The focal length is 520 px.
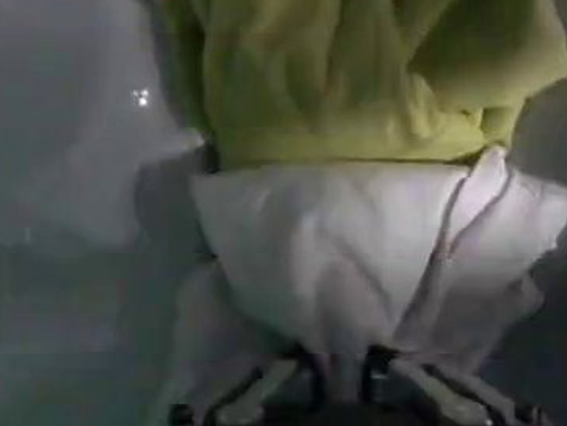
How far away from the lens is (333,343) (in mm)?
145

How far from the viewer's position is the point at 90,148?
6.18 inches

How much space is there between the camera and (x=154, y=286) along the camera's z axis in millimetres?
165

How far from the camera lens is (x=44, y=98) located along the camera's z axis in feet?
0.50

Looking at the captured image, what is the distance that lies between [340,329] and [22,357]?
96 mm

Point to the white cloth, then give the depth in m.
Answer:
[374,255], 0.145 m

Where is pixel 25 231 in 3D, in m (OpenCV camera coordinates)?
(-0.077, 0.005, 0.157)

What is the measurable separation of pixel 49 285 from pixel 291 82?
95 millimetres

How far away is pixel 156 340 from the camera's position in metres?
0.17

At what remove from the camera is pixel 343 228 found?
14.3 centimetres

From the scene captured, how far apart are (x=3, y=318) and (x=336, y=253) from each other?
10.1 centimetres

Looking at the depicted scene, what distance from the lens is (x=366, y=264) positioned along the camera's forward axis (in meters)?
0.14

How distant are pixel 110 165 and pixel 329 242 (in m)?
0.07

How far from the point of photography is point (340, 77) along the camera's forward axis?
0.15 meters

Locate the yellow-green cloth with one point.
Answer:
[352,18]

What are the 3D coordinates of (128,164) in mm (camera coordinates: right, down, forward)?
(-47, -15, 160)
